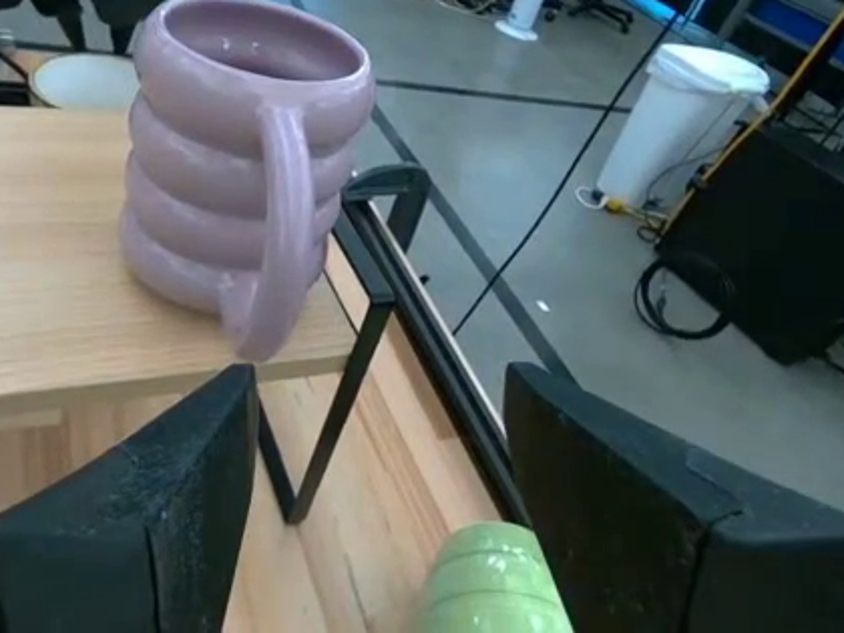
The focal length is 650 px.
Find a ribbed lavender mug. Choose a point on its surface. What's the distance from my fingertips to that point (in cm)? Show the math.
Where the fingertips would meet: pixel (390, 383), depth ≈ 10.9 cm
Ribbed lavender mug: pixel (228, 167), depth ≈ 21.4 cm
Ahead = object depth - fingertip depth = 21.4 - 10.9 = 10.5 cm
Right of the fingertips ≈ -4.3 cm
Down from the fingertips ≈ -5.3 cm
Straight-line distance = sqrt(ahead^2 + right^2 + down^2) = sqrt(10.5^2 + (-4.3)^2 + (-5.3)^2) = 12.5 cm
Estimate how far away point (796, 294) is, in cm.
211.7
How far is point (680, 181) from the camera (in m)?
2.71
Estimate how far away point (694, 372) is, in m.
2.10
